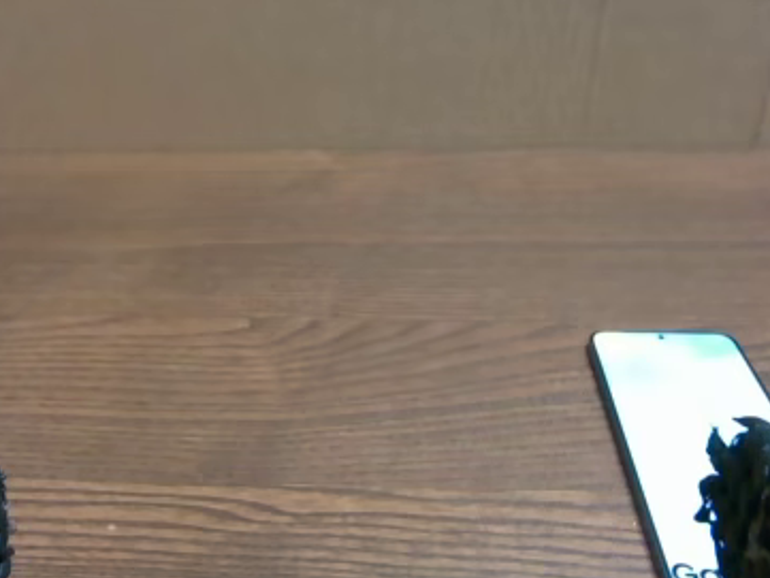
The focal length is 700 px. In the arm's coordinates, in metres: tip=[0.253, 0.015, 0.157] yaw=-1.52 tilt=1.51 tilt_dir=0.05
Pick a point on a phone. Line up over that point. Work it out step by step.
Phone: pixel (677, 380)
Spot straight below the gripper: below the image
Gap right in the image: about 0.162 m
Gap up in the image: about 0.193 m
Image right, in the arm's axes = (cos(yaw), sin(yaw)) = (cos(-1.52), sin(-1.52)) = (0.051, -0.999)
Image up, in the arm's axes = (-sin(yaw), cos(yaw)) = (0.999, 0.051)
Move = gap right * image right + gap up * image up = 0.162 * (0.051, -0.999) + 0.193 * (0.999, 0.051) = (0.201, -0.152) m
Target = tip + move = (0.253, 0.015) + (0.201, -0.152) = (0.454, -0.137) m
Distance to move = sqrt(0.201^2 + (-0.152)^2) = 0.252 m
Already lined up (within 0.02 m)? 0.252 >= 0.02, so no
